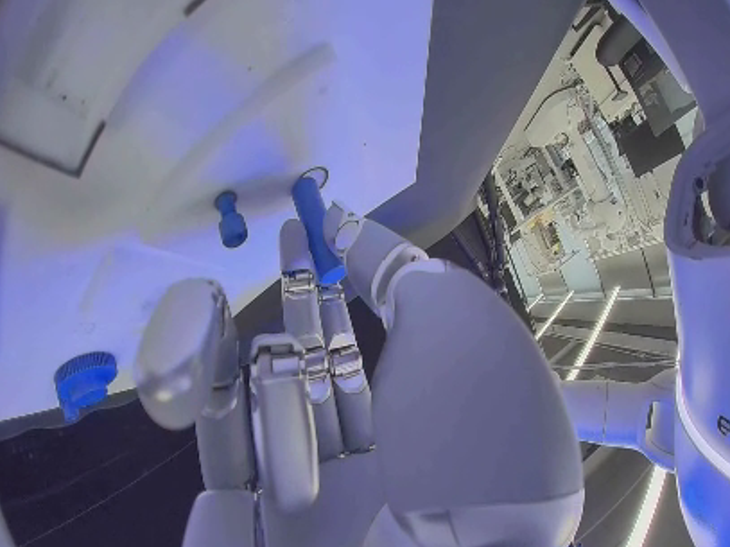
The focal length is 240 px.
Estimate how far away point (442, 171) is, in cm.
25.9
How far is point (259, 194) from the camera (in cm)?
11.7
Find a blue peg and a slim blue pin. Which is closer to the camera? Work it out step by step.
Blue peg: pixel (230, 217), depth ≈ 9.7 cm
Slim blue pin: pixel (314, 228), depth ≈ 12.6 cm
Comparison: 9.7 < 12.6
Closer to the camera: blue peg
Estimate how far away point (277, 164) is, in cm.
10.9
